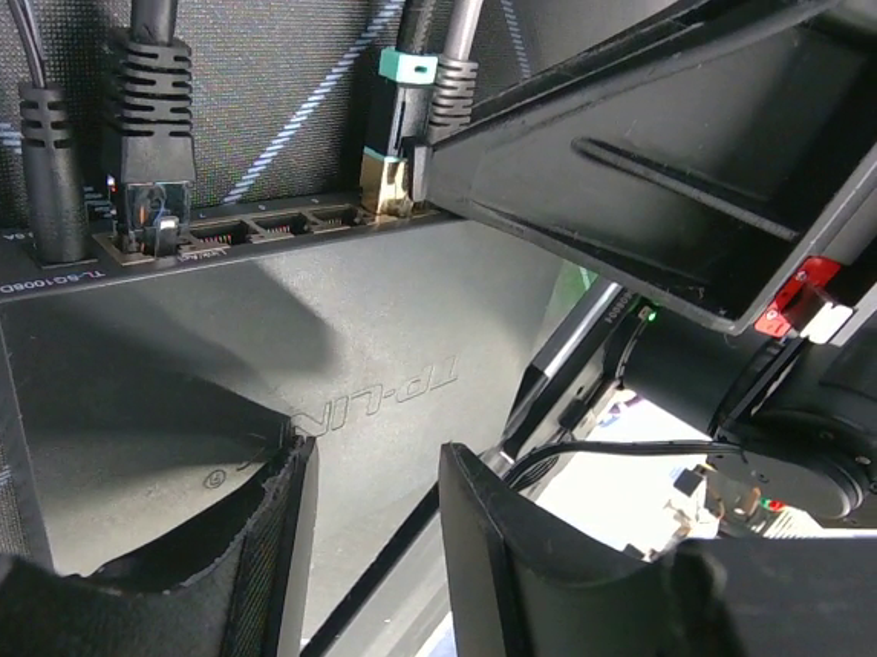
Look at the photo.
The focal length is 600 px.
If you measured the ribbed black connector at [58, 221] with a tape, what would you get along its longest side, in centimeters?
Approximately 2.6cm

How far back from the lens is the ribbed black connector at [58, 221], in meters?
Approximately 0.093m

